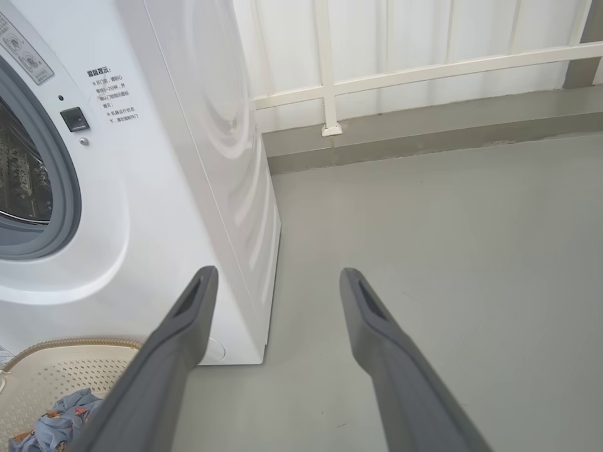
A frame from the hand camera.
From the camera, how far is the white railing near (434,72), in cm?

103.0

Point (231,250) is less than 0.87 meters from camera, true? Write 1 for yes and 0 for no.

1

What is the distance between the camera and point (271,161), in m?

1.080

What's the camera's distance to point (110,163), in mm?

306

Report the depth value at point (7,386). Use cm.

43.9

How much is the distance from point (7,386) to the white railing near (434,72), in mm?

1310

